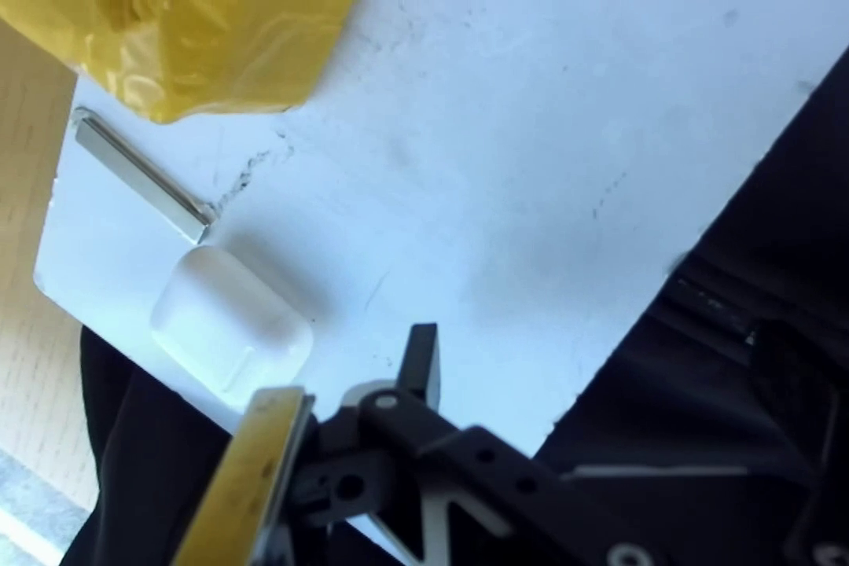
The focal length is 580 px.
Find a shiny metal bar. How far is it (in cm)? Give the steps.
Position in the image: (141, 177)
Opposite edges: (73, 113), (205, 229)
Size in the image = √((205 − 73)² + (229 − 113)²) = 176 px
True size ≈ 6.2 cm
Depth = focal length × true size ÷ size in the image = 580 × 6.2 ÷ 176 = 20.4 cm
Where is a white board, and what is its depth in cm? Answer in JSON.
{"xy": [479, 197], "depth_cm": 17.1}
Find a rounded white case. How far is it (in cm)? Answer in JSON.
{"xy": [228, 323], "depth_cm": 18.5}
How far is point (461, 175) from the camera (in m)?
0.171
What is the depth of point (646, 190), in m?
0.158
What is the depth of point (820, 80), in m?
0.141
